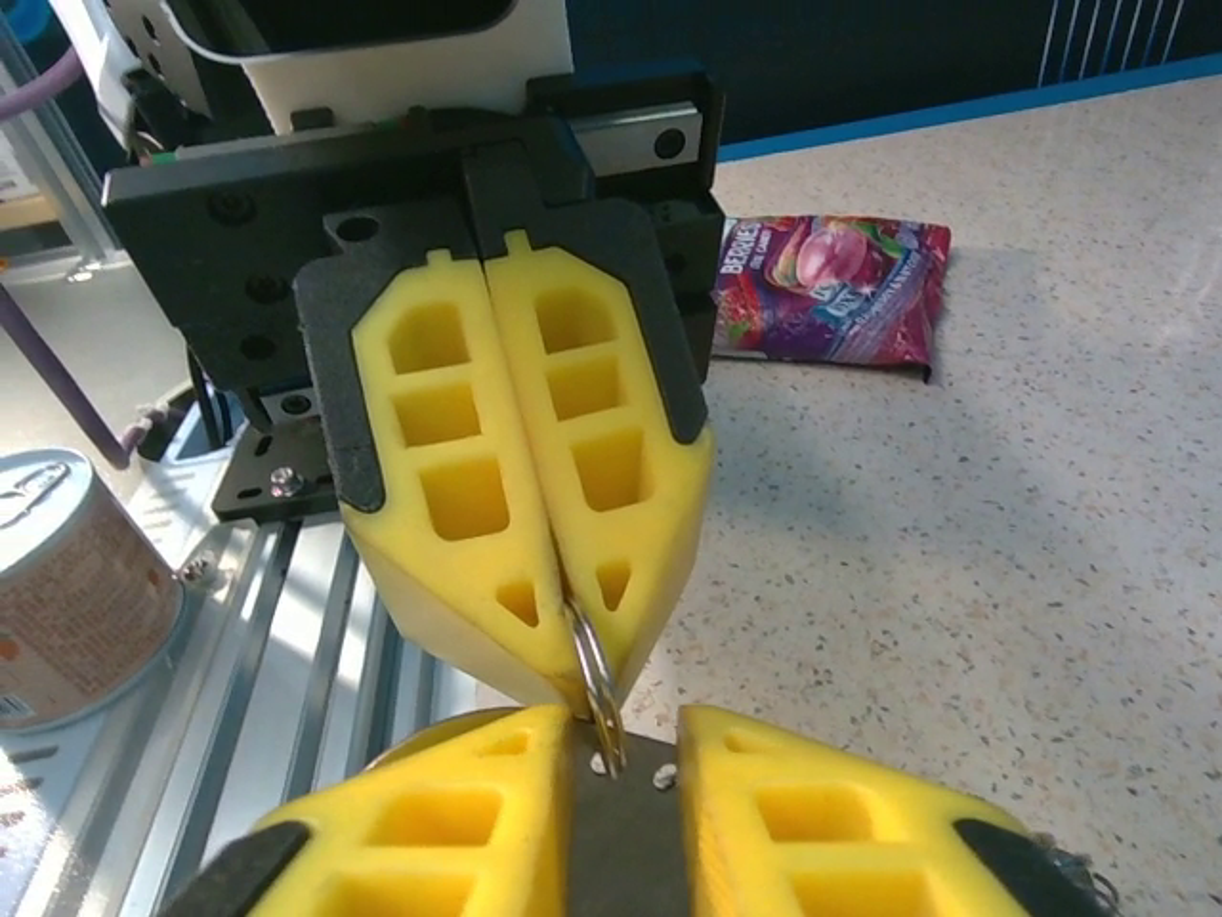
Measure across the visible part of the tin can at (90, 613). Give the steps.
Physical size ≈ 8.2 cm
Edge pixels: (90, 465), (90, 709)
Size in the image = 709 − 465 = 244 px
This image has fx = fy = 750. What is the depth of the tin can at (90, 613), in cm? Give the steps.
Distance = focal length × physical size / size in the image = 750 × 8.2 / 244 = 25.2 cm
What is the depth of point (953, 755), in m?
0.203
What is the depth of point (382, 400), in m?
0.099
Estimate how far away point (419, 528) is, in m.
0.096
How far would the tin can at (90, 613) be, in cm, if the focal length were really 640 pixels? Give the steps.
Distance = focal length × physical size / size in the image = 640 × 8.2 / 244 = 21.5 cm
